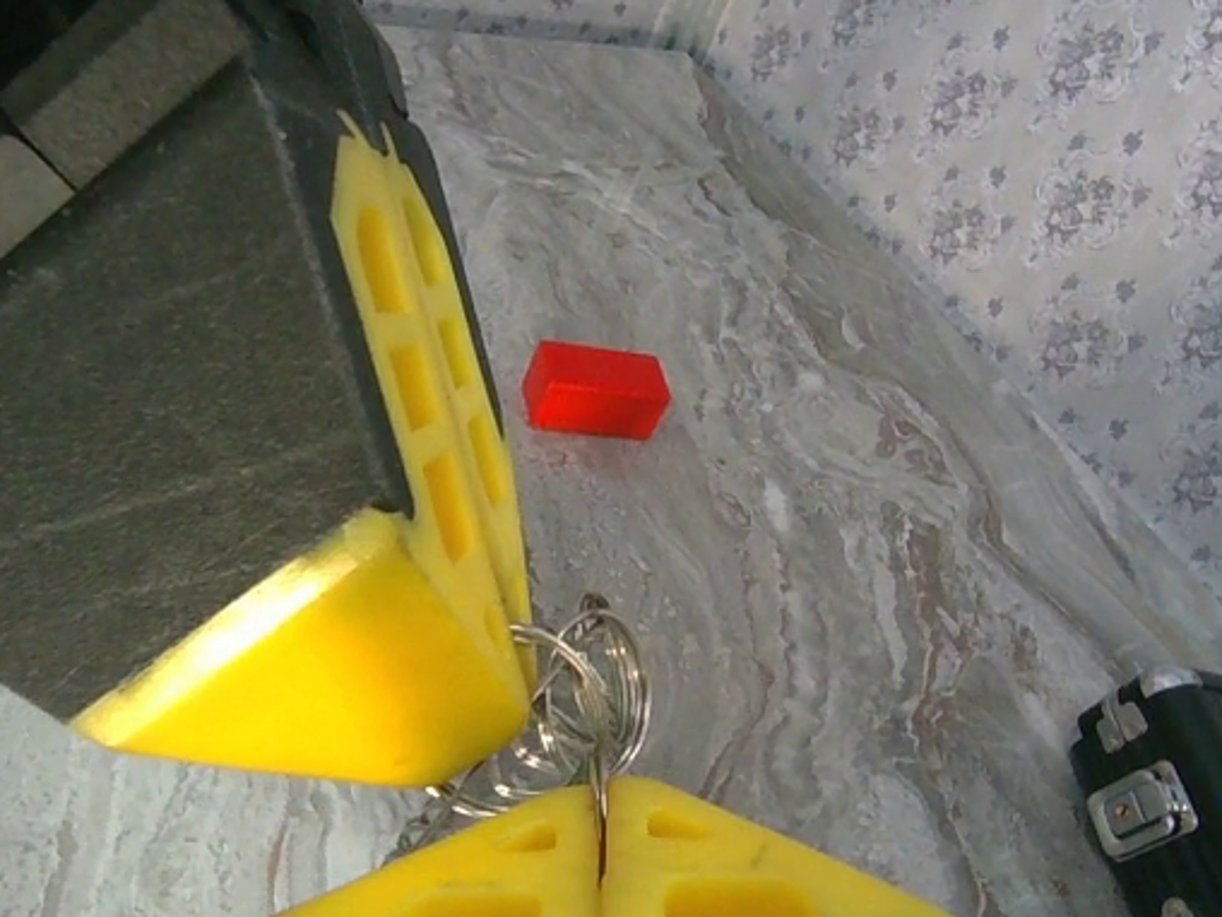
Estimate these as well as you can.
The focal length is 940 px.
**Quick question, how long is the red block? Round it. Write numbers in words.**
six centimetres

